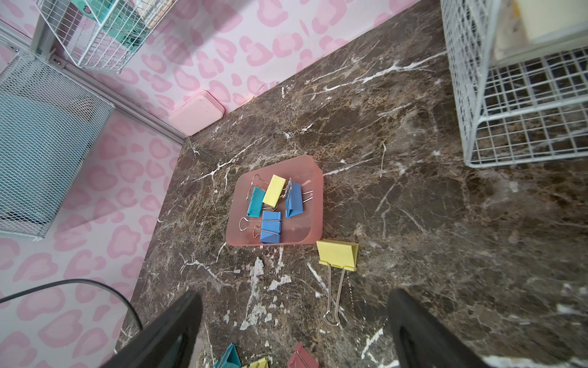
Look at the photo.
Query: Give me the range from the camera to the surface at (384, 27). A rough figure will do.
Result: The depth is 15 inches.
Query: The surface at (532, 51) — depth? A rough figure will do.
Result: The depth is 4 inches.
Query: When you look at this picture and think about how far things are from the camera, which would you say is nearer, the surface at (484, 166) or the surface at (511, 271)?
Result: The nearer one is the surface at (511, 271).
Query: need distance the surface at (340, 40) to the surface at (511, 271)
A rough figure will do.
Result: It's about 19 inches.
Query: Estimate the distance from the camera to the surface at (221, 218). A rough figure will do.
Result: About 19 inches.
Query: Compute the depth of the surface at (340, 40) in camera coordinates. A rough figure will do.
Result: 18 inches, roughly.
Query: Estimate depth: the surface at (296, 33). A rough figure will do.
Result: It's roughly 18 inches from the lens.
